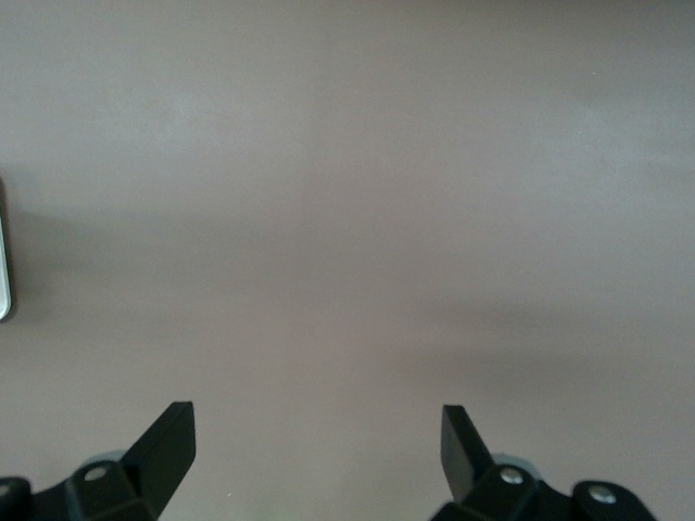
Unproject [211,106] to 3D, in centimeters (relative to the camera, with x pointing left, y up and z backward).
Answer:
(17.8, 19.9, -53.7)

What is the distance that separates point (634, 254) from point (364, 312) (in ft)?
1.250

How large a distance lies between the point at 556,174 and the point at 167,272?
54.0cm

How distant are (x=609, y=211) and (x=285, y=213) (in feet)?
1.435

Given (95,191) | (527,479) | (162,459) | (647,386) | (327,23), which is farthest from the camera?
(647,386)

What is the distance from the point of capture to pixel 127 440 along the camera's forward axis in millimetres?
617

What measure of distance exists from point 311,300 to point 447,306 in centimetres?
19.0

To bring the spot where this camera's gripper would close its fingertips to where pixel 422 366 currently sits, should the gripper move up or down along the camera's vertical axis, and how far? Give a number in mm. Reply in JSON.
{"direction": "down", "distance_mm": 89}

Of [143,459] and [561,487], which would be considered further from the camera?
[561,487]

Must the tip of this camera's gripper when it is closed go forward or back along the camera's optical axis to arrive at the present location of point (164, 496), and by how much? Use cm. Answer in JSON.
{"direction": "back", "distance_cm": 4.0}

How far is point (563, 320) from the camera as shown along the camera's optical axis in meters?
0.589

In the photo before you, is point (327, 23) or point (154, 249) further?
point (154, 249)

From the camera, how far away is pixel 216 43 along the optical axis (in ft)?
1.718

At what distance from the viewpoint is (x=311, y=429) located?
0.615 meters

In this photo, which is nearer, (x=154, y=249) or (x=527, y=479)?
(x=527, y=479)

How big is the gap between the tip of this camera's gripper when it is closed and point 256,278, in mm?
430

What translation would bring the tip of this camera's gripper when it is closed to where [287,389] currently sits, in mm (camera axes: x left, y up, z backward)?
(80, -123, -440)

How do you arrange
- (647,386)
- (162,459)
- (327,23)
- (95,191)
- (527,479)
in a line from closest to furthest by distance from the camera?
(527,479), (162,459), (327,23), (95,191), (647,386)

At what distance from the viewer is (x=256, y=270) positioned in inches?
22.59

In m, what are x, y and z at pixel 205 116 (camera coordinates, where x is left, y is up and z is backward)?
(0.186, 0.187, -0.538)

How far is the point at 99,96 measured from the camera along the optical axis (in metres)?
0.533

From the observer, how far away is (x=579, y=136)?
546 mm

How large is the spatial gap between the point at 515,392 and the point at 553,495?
55.3 cm

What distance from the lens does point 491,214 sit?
0.563 meters

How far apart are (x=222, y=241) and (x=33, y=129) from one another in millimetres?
280

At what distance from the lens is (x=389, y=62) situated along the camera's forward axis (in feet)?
1.735

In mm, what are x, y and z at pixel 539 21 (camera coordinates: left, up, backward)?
(-237, 302, -522)
